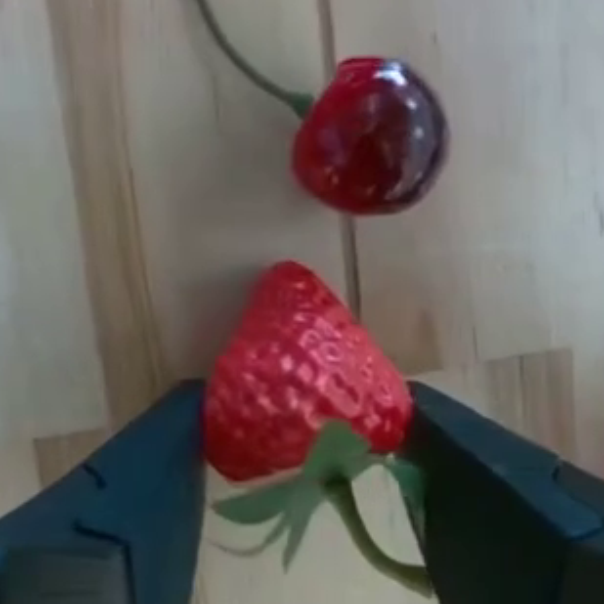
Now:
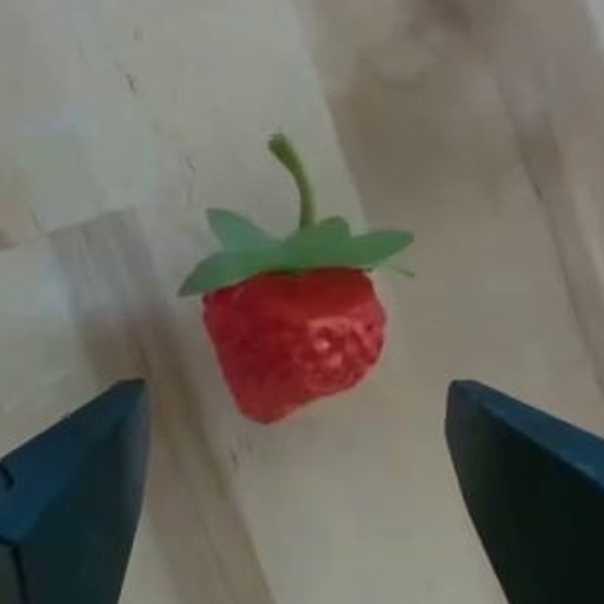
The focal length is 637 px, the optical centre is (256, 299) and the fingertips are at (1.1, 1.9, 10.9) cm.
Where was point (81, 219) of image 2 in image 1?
[518, 353]
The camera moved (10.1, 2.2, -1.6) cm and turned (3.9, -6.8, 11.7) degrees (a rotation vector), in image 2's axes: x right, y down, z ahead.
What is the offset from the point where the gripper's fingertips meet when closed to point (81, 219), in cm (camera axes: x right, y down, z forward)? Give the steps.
Same point in image 1: (518, 353)
Lens distortion: small
With the camera's turn undone = (518, 353) rotated by (-3.9, 6.8, -11.7) degrees = (623, 335)
Shift in x = 623 - 81 = 542 px
Pixels from centre = 623 - 256 = 367 px
Depth = (focal length · move right - pixels from centre · move ahead) / shift = (637 · 10.1 - 367 · (-1.6)) / 542 = (6433.7 - (-587.2)) / 542 = 7020.9 / 542 = 13.0 cm
Right of the camera = (x - centre x) · depth / focal length = (81 - 256) · 13.0 / 637 = -3.6 cm
Down from the camera = (y - centre y) · depth / focal length = (219 - 299) · 13.0 / 637 = -1.6 cm
Offset = (right, down, depth) - fingertips = (-3.6, -1.6, 13.0) - (1.1, 1.9, 10.9) = (-4.7, -3.5, 2.1) cm
Between the fingers? no
